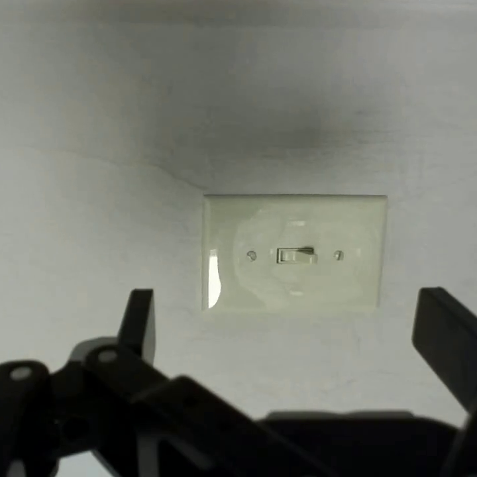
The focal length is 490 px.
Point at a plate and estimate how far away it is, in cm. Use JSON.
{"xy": [326, 285], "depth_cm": 33.3}
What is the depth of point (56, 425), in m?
0.111
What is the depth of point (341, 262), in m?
0.331
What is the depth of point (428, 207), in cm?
33.1
